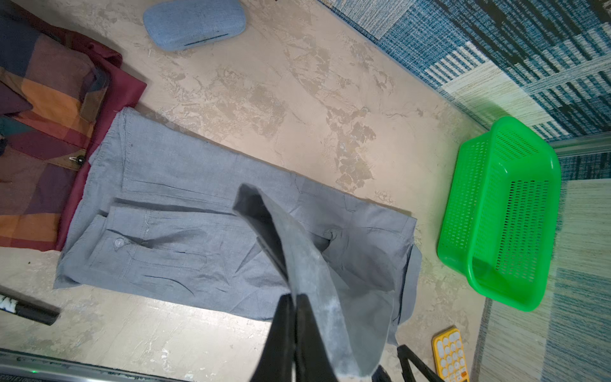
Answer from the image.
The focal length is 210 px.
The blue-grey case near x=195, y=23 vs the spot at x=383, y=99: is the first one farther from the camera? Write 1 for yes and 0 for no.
0
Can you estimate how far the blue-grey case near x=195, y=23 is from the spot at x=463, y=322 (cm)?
Between the spot at x=463, y=322 and the blue-grey case near x=195, y=23, the distance is 84.4cm.
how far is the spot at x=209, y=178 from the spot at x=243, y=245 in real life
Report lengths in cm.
The Euclidean distance from the spot at x=243, y=245 to the spot at x=209, y=178 measures 12.3cm.
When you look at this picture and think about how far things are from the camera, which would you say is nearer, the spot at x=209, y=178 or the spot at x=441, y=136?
Out of the spot at x=209, y=178 and the spot at x=441, y=136, closest to the camera is the spot at x=209, y=178.
